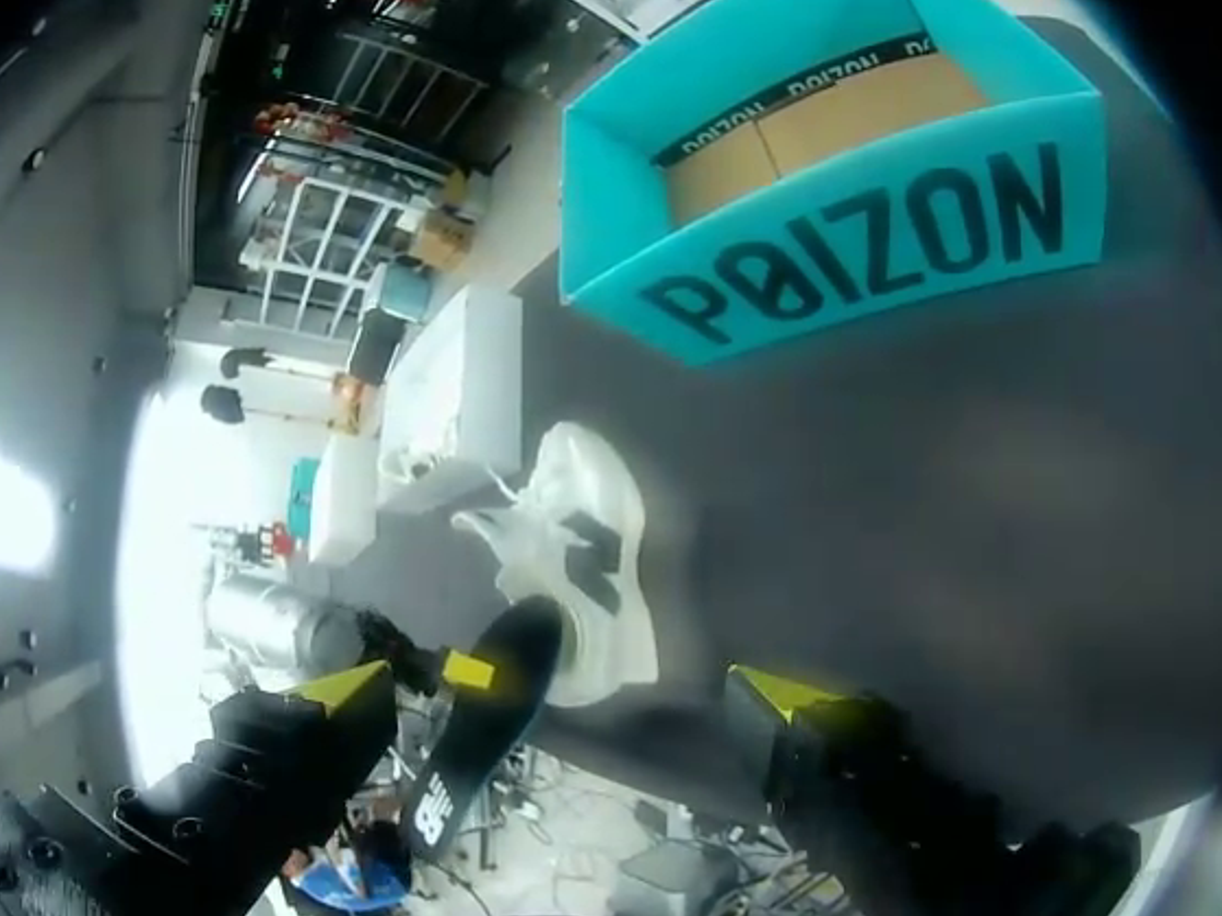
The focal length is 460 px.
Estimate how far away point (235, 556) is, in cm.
147.5
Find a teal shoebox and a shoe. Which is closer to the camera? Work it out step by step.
Teal shoebox: at (757, 272), depth ≈ 25.4 cm
Shoe: at (567, 538), depth ≈ 41.0 cm
Compare the depths: 25.4 < 41.0
Answer: teal shoebox
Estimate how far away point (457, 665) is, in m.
0.362
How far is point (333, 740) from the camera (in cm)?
7.5
